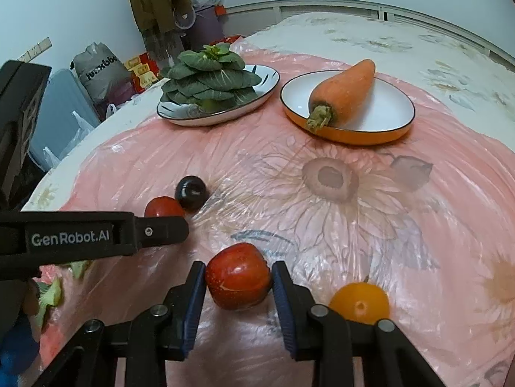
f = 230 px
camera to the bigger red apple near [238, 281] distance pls 4 in
